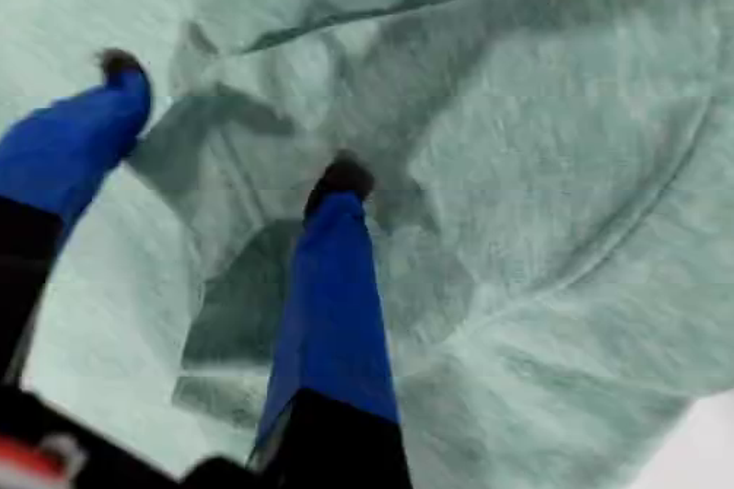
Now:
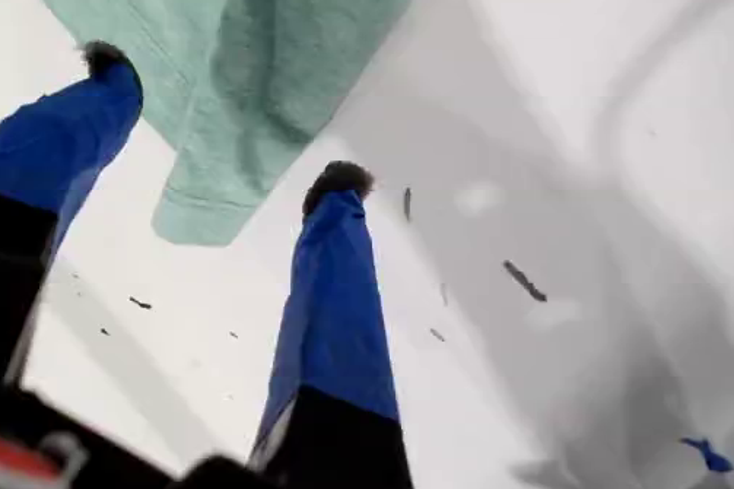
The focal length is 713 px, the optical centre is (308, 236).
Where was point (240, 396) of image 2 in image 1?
out of view
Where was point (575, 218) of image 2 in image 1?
out of view
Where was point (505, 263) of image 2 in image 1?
out of view
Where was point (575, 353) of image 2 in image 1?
out of view
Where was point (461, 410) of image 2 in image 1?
out of view
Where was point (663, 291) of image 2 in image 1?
out of view
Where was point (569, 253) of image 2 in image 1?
out of view
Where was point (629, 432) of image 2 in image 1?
out of view
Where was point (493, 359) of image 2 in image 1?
out of view
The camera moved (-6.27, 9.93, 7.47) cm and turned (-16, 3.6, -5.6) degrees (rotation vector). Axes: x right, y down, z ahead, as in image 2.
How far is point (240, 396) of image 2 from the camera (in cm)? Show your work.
In image 1: out of view, so can't triangulate
Depth ≈ 27.3 cm
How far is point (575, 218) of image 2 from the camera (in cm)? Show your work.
In image 1: out of view, so can't triangulate
Depth ≈ 18.4 cm
